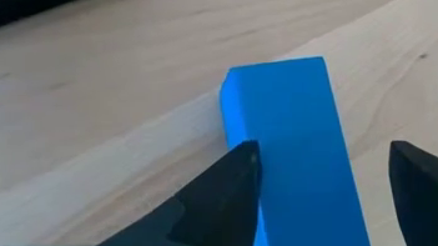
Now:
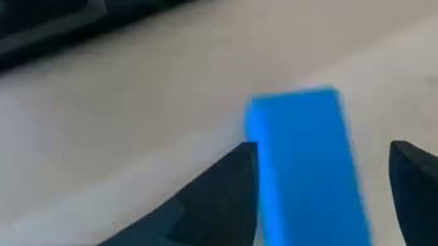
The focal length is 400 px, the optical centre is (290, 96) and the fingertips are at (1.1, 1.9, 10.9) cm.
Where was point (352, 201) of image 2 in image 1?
[344, 188]
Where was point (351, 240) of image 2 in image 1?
[344, 232]
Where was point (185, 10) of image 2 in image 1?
out of view
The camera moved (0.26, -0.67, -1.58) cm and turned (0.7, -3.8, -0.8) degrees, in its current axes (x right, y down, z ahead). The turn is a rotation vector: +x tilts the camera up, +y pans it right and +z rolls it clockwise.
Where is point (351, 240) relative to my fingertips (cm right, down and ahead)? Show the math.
Same point in image 1: (344, 232)
Lens distortion: small
Corrected for the turn = (344, 232) rotated by (-0.7, 3.8, 0.8) degrees = (370, 240)
Parallax in x = 370 - 351 = 19 px
Pixels from centre = 370 - 290 = 80 px
Depth = (focal length * move right - pixels from centre * move ahead) / parallax = (400 * 0.26 - 80 * (-1.58)) / 19 = (104 - (-126.4)) / 19 = 230.4 / 19 = 12.1 cm
Right of the camera = (x - centre x) * depth / focal length = (351 - 290) * 12.1 / 400 = 1.8 cm
Down from the camera = (y - centre y) * depth / focal length = (240 - 96) * 12.1 / 400 = 4.4 cm
Offset = (right, down, depth) - fingertips = (1.8, 4.4, 12.1) - (1.1, 1.9, 10.9) = (0.7, 2.5, 1.2) cm
If I closed now, would that point be between the fingertips? no
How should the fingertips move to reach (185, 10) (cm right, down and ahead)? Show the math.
Same point in image 1: out of view, so can't triangulate
Estimated depth ~ 16.4 cm
Right of the camera = (x - centre x) * depth / focal length = (185 - 290) * 16.4 / 400 = -4.3 cm
Down from the camera = (y - centre y) * depth / focal length = (10 - 96) * 16.4 / 400 = -3.5 cm
Offset = (right, down, depth) - fingertips = (-4.3, -3.5, 16.4) - (1.1, 1.9, 10.9) = (-5.4, -5.4, 5.5) cm
If I closed now, would that point be between the fingertips? no
